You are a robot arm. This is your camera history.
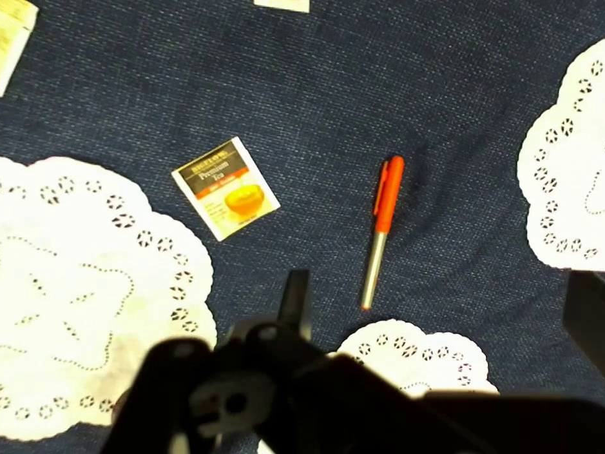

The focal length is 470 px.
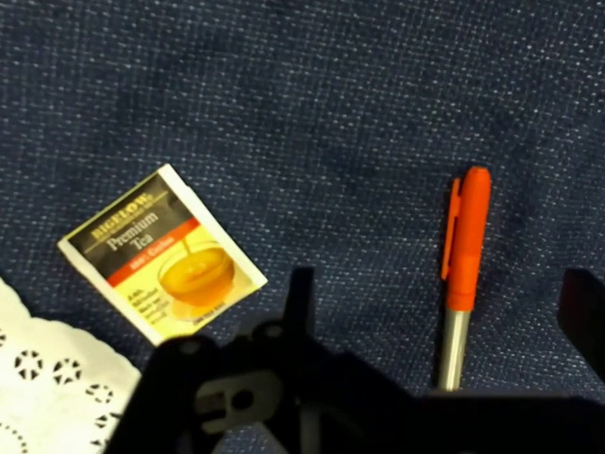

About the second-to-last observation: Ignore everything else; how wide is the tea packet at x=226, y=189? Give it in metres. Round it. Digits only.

0.06

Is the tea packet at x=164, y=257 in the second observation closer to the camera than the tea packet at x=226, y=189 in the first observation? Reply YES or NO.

YES.

